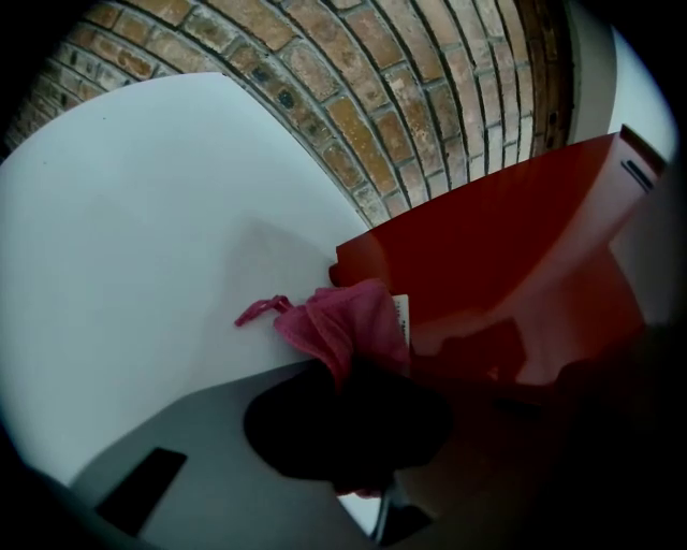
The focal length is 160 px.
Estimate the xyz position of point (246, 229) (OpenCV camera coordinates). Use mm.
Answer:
(-71, -35, 108)

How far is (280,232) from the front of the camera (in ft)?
0.46

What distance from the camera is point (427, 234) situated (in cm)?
12.7

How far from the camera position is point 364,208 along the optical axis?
1.329 feet

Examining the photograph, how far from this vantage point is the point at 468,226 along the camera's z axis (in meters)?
0.11

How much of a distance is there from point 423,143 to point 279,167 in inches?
11.64

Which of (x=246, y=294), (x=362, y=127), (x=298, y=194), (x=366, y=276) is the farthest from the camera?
(x=362, y=127)

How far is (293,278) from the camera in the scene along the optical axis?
136mm

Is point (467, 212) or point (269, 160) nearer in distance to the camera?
point (467, 212)

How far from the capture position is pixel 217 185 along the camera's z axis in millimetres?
93

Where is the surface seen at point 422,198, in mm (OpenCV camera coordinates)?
(215, -207, 381)

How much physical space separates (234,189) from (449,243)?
17.8 centimetres

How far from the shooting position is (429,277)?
113 millimetres

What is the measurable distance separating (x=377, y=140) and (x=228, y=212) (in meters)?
0.31

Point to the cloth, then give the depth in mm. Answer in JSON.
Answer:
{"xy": [346, 322], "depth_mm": 111}

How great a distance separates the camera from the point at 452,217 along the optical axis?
4.65 inches

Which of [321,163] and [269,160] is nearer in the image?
[269,160]

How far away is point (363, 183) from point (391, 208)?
114 millimetres
